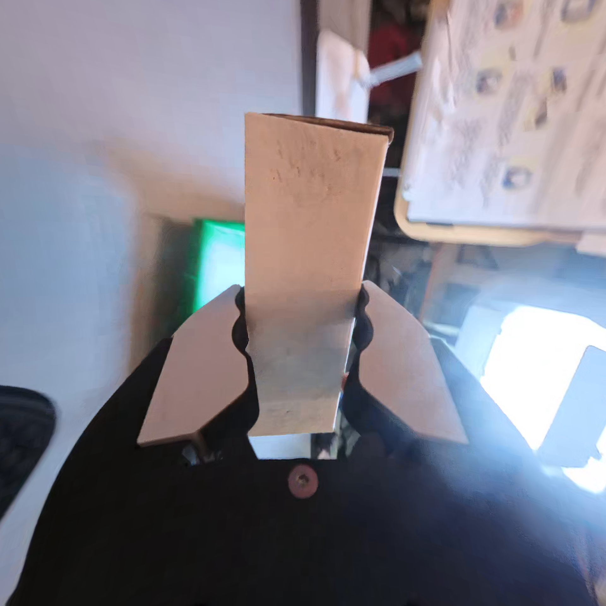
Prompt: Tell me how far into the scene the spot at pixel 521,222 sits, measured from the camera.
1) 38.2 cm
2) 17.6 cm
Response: 1

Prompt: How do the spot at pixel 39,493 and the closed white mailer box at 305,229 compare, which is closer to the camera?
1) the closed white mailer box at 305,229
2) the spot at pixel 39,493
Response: 1

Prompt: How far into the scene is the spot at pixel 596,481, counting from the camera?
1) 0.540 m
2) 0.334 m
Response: 2

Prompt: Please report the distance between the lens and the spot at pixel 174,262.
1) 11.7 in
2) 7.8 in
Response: 1

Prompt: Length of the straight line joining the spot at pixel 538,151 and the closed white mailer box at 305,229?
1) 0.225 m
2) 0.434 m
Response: 2

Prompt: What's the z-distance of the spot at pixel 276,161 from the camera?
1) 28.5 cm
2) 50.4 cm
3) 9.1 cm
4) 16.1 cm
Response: 3

